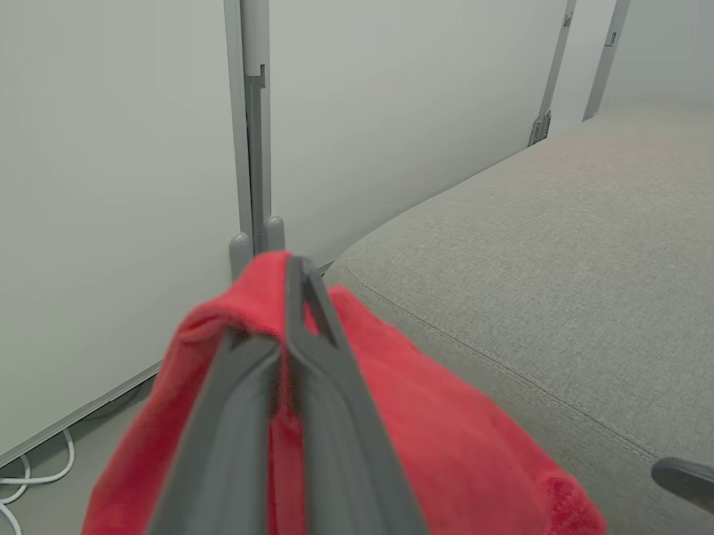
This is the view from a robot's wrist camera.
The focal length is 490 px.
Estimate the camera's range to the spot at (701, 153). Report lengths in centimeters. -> 77.7 centimeters.
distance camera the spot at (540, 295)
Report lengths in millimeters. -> 488 millimeters.
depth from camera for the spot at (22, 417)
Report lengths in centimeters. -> 60.0 centimeters.
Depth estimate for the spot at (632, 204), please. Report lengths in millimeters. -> 625 millimeters.
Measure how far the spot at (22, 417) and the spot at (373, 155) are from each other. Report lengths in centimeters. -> 73.5 centimeters.
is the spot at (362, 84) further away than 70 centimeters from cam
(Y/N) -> Y.
